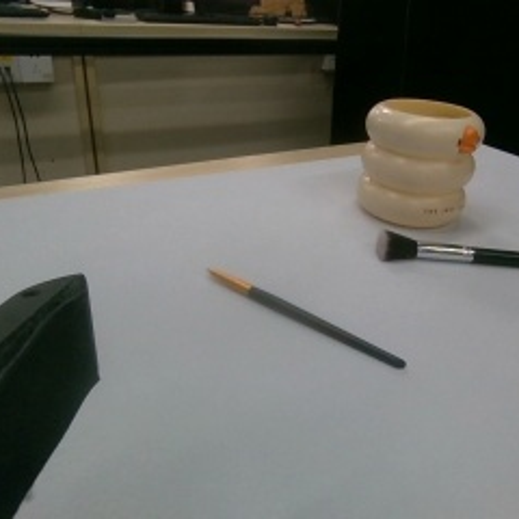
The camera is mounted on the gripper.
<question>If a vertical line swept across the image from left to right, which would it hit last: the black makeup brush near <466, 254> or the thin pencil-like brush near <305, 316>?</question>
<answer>the black makeup brush</answer>
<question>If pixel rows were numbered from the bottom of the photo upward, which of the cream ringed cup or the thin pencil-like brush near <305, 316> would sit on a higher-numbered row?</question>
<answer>the cream ringed cup</answer>
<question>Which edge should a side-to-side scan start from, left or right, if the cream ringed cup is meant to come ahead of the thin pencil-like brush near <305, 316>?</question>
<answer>right</answer>
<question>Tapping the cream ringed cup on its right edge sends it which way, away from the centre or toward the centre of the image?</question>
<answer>toward the centre</answer>
